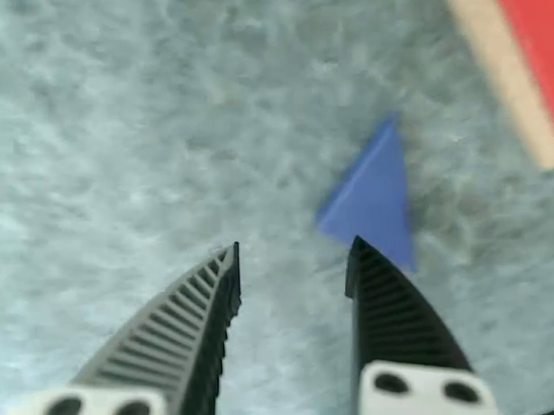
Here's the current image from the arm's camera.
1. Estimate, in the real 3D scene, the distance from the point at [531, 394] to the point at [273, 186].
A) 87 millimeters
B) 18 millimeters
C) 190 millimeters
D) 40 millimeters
C) 190 millimeters
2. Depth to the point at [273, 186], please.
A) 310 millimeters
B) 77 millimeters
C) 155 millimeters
C) 155 millimeters
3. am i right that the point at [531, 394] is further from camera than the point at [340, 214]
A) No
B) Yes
B) Yes
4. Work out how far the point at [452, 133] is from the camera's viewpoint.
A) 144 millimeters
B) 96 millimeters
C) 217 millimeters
A) 144 millimeters
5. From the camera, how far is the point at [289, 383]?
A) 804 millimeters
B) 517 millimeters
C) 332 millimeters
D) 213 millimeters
D) 213 millimeters
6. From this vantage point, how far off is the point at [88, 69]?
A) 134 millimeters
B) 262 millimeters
A) 134 millimeters
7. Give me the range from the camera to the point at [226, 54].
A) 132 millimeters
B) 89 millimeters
A) 132 millimeters
